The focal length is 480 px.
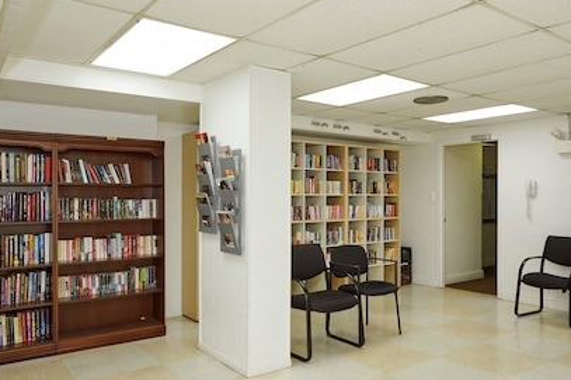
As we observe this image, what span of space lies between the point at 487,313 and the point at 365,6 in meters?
4.45

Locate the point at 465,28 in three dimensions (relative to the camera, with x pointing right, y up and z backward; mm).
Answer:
(1095, 980, -2841)

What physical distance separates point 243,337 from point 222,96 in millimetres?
2005

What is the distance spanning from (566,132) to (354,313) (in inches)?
135

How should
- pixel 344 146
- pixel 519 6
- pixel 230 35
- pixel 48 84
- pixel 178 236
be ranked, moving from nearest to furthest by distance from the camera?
pixel 519 6
pixel 230 35
pixel 48 84
pixel 178 236
pixel 344 146

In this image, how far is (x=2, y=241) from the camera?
4320 millimetres

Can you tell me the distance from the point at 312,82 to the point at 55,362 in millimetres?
3296

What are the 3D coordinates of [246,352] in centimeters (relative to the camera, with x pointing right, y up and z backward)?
(-30, -128, -377)

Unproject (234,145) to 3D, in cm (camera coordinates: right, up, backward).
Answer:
(-40, 36, -393)

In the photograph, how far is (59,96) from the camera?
4.32 m

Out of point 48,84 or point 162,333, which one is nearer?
point 48,84

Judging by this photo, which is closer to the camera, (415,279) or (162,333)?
(162,333)

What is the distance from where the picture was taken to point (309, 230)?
6.59 meters

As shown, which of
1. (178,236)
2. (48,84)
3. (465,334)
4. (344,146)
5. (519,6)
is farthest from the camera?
(344,146)

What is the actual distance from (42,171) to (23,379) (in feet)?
5.84

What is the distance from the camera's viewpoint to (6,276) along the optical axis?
439cm

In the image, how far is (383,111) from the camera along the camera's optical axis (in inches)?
220

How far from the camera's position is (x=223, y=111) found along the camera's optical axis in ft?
13.4

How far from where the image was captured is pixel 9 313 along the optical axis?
14.5 ft

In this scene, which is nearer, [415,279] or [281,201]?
[281,201]

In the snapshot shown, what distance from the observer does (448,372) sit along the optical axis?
376 cm

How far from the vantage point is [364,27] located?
286cm

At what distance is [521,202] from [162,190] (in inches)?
180
